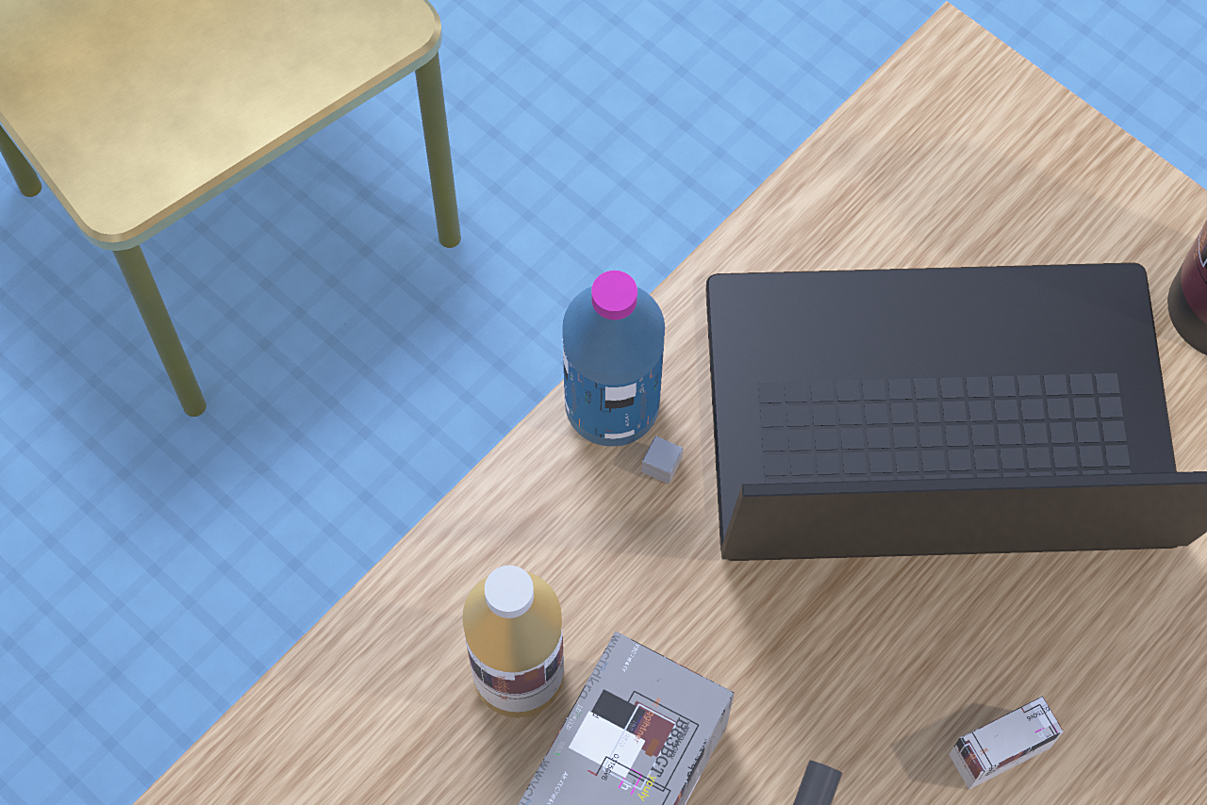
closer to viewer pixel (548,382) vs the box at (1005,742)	the box at (1005,742)
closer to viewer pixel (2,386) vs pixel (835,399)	pixel (835,399)
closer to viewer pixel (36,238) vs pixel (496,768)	pixel (496,768)
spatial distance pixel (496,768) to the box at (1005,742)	0.34 m
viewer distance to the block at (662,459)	1.51 m
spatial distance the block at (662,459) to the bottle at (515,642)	0.23 m
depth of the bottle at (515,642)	1.33 m
